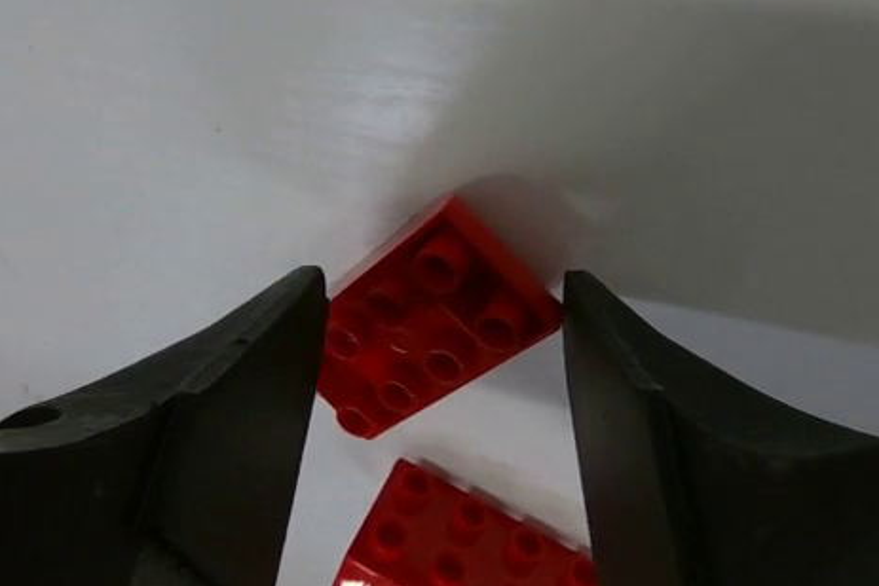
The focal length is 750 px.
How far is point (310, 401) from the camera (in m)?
0.14
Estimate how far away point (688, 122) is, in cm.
12.9
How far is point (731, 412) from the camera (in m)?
0.08
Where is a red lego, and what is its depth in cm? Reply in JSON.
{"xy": [443, 306], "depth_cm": 14.3}
